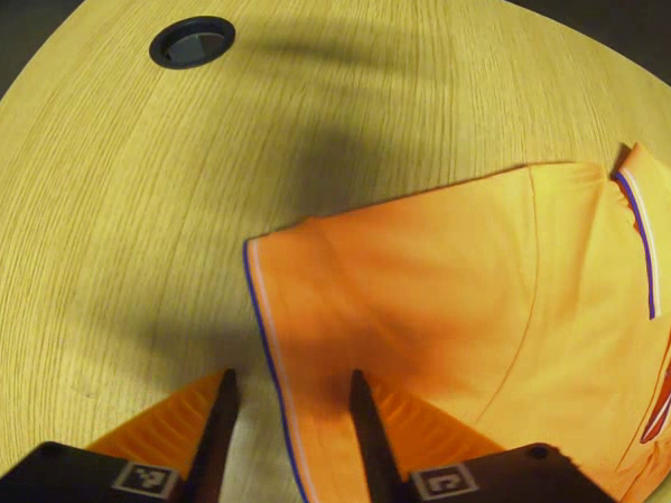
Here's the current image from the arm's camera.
[request] Okay, the spot at pixel (333, 16) versus the wooden table @ (117, 212): which one's closer to the camera?
[reply] the wooden table @ (117, 212)
[request] Okay, the spot at pixel (134, 387) versus the spot at pixel (417, 128): which one's closer to the camera?
[reply] the spot at pixel (134, 387)
[request] Okay, the spot at pixel (551, 401) versus the spot at pixel (122, 63): which one's closer to the camera?
[reply] the spot at pixel (551, 401)
[request] Estimate depth: the orange polo shirt @ (475, 301). In mm, please. A rough figure will do.
[reply] 159 mm
[request] distance camera the spot at pixel (309, 365)
In mm, please. A rough figure will do.
[reply] 149 mm
[request] distance from camera to the spot at pixel (523, 371) in mm? A rough figure will do.
[reply] 151 mm
